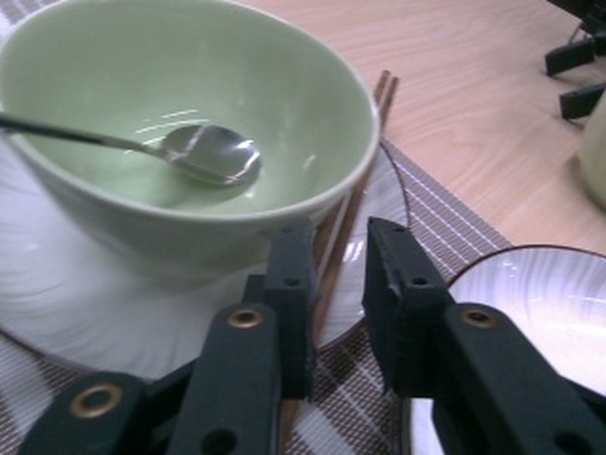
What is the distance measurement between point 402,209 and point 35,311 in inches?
5.71

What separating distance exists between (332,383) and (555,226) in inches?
7.33

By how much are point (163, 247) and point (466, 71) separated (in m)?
0.347

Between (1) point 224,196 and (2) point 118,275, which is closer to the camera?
(2) point 118,275

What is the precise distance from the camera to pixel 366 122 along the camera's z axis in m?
0.150

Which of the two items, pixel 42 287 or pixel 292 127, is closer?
pixel 42 287

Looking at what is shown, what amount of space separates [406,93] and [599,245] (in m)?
0.166

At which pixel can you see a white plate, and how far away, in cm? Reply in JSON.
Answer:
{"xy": [14, 285], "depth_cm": 13.7}

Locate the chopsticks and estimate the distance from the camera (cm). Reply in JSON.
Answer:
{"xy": [343, 228], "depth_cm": 18.6}

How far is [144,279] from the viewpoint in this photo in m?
0.164

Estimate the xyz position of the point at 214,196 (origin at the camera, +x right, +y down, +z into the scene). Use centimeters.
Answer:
(-4.1, -1.4, 18.9)

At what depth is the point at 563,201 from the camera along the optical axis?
0.902ft

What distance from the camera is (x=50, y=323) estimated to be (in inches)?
5.13

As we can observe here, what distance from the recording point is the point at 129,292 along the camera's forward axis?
6.27 inches

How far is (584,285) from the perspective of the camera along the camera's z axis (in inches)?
7.11

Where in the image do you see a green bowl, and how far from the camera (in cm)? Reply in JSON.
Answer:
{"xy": [184, 124], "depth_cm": 19.4}

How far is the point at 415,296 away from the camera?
7.4 centimetres

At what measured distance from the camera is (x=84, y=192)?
0.317 ft

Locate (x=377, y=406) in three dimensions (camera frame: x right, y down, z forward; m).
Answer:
(0.028, 0.068, 0.156)
